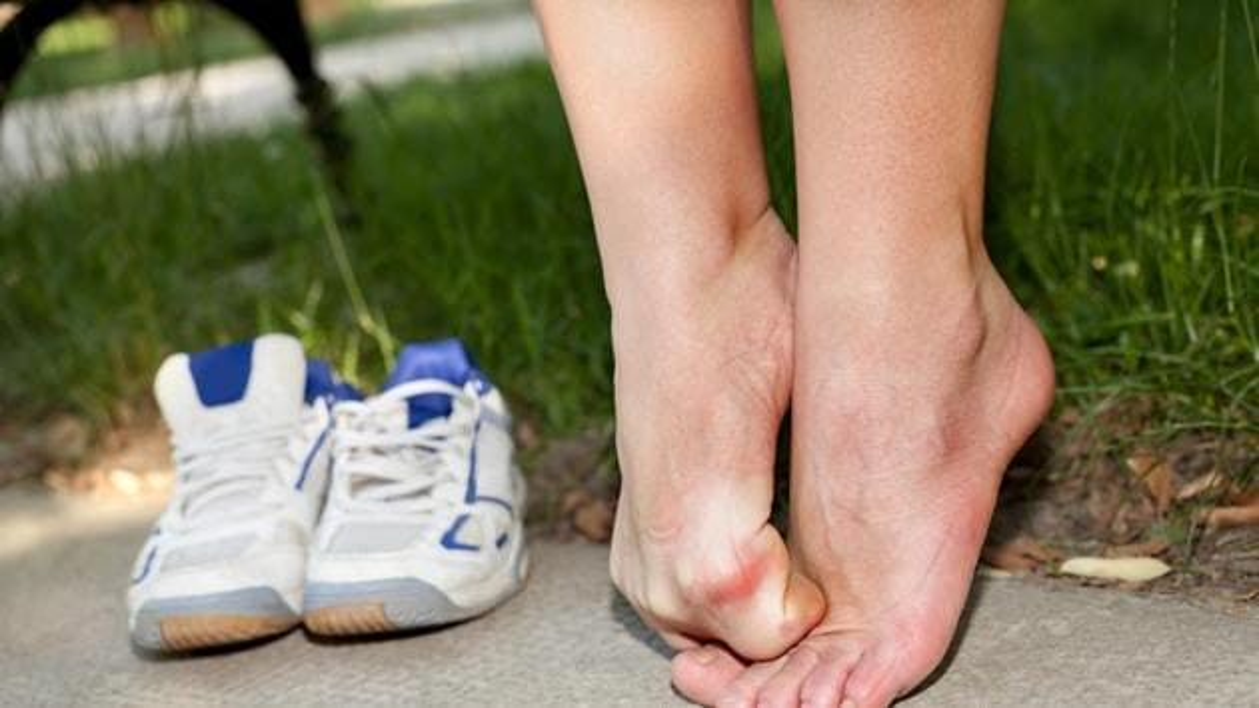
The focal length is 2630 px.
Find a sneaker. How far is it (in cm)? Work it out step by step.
Location: (236, 495)
Edges: (196, 647), (276, 335)
Size in pixels = √((276 − 196)² + (647 − 335)²) = 322 px
True size ≈ 16.5 cm
Distance from the camera = focal length × true size / size in pixels = 2630 × 16.5 / 322 = 134.8 cm
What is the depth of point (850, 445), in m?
1.162
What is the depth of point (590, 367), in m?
1.601
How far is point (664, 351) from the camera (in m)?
1.181
